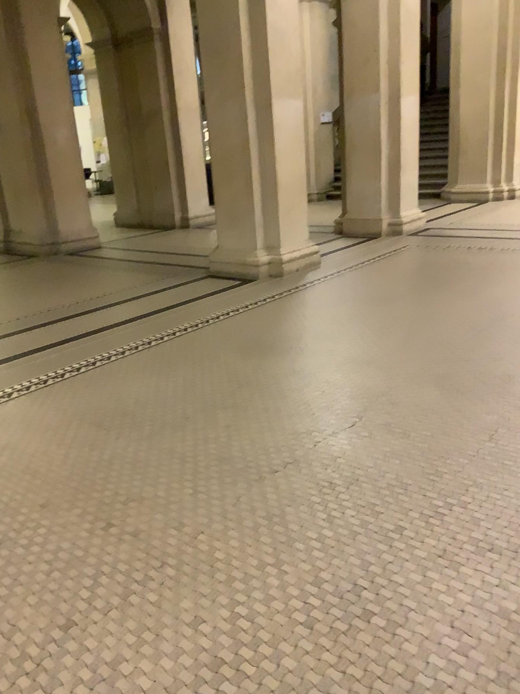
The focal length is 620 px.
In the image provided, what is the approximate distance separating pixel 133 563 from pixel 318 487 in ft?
2.60

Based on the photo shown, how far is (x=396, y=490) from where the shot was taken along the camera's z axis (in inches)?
95.8

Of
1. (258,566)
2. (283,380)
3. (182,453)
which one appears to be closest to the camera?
(258,566)

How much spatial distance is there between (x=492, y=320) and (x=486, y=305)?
37 centimetres

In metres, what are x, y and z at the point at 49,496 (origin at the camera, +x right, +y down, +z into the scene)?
(-0.88, 0.63, 2.57)

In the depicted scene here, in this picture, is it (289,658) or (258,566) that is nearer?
(289,658)

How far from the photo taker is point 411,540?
2138 mm

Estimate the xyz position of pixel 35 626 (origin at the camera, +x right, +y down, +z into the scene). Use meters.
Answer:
(-0.68, 0.85, 1.87)

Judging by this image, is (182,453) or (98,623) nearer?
(98,623)

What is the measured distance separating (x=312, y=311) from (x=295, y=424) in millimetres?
2031

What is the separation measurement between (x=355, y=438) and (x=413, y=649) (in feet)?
4.13

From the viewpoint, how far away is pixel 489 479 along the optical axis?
2463mm

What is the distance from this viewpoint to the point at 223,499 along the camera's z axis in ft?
8.11

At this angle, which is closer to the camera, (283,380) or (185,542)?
(185,542)

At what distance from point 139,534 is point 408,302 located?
336cm

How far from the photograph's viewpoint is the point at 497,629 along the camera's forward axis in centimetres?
174

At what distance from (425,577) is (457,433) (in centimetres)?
103

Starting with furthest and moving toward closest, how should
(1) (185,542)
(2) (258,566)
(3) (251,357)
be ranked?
(3) (251,357) → (1) (185,542) → (2) (258,566)

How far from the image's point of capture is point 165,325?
16.1 feet

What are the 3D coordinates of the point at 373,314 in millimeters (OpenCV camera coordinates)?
(882, -253, 4789)

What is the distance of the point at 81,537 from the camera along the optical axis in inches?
89.7

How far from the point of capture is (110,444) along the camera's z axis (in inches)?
118

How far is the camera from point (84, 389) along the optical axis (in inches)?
147
